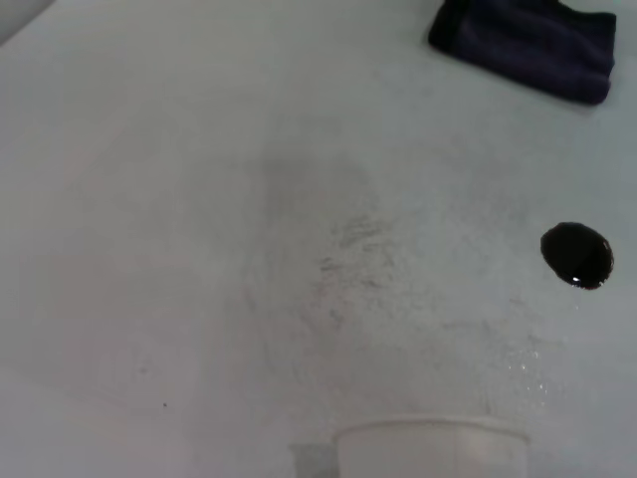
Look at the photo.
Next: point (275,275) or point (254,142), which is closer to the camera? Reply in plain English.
The nearer one is point (275,275).
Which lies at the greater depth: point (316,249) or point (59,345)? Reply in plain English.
point (316,249)
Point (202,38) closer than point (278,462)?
No
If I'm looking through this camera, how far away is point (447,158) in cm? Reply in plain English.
Its depth is about 38.0 centimetres.
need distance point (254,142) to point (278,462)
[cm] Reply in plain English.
Close to 19.4 centimetres.
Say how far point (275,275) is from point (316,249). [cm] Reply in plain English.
I'd say 2.8 centimetres.
